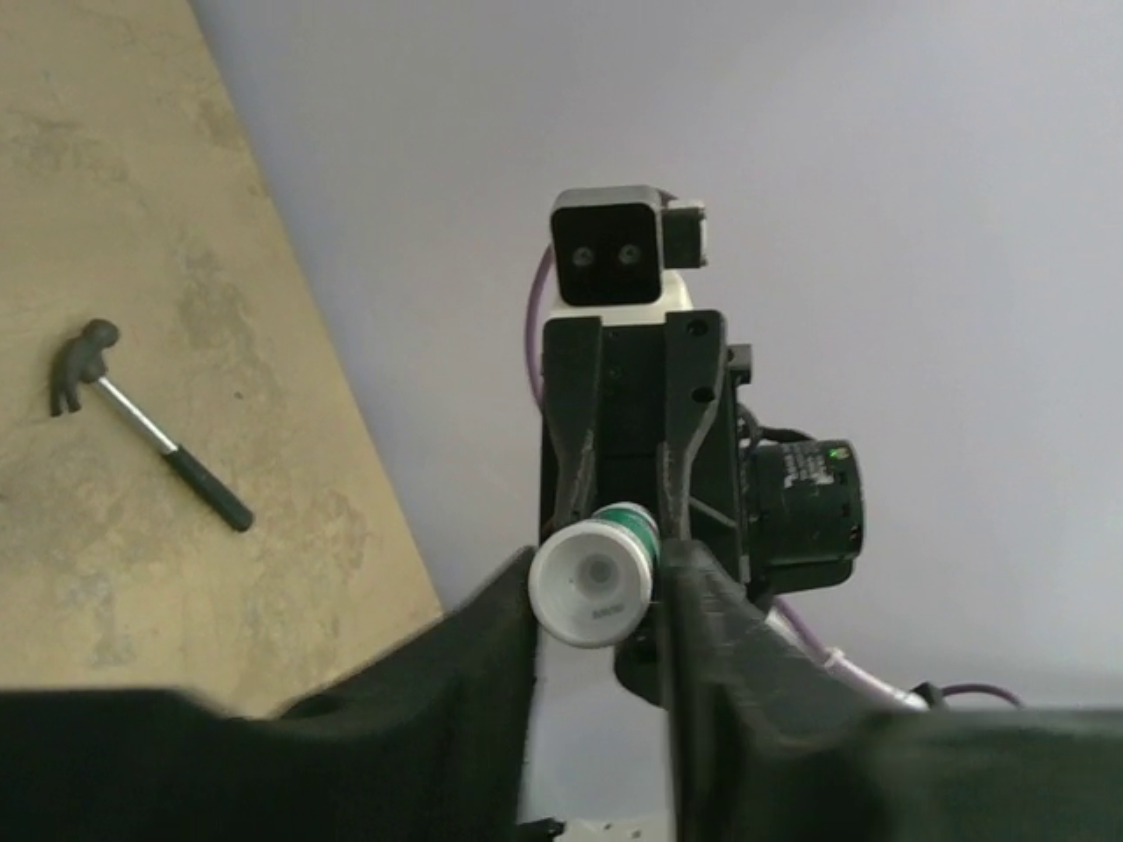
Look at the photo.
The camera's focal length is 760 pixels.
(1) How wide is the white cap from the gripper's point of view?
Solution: 2.0 cm.
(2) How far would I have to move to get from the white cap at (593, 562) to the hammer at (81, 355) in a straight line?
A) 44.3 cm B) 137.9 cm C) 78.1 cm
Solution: A) 44.3 cm
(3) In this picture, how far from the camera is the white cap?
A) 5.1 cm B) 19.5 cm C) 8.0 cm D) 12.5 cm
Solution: D) 12.5 cm
